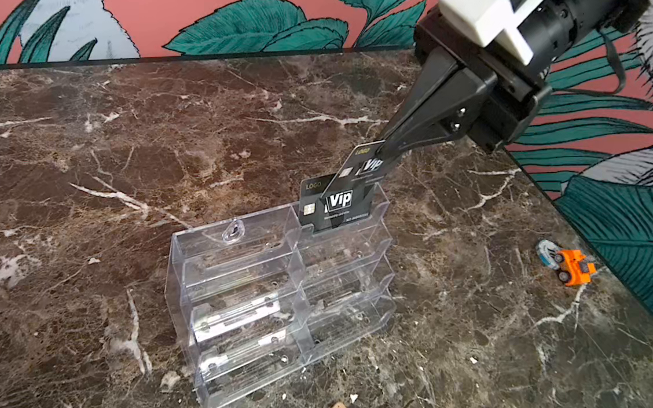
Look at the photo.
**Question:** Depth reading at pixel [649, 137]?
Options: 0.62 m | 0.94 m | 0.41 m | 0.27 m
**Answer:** 0.62 m

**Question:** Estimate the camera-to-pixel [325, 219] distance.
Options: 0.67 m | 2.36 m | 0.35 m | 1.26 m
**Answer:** 0.35 m

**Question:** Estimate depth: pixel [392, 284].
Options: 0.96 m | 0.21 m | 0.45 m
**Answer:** 0.45 m

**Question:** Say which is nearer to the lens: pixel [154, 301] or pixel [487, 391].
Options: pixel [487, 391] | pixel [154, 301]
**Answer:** pixel [154, 301]

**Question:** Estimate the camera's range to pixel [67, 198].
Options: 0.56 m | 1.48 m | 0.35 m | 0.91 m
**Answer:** 0.35 m

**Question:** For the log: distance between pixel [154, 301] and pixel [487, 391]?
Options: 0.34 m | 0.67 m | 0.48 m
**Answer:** 0.34 m

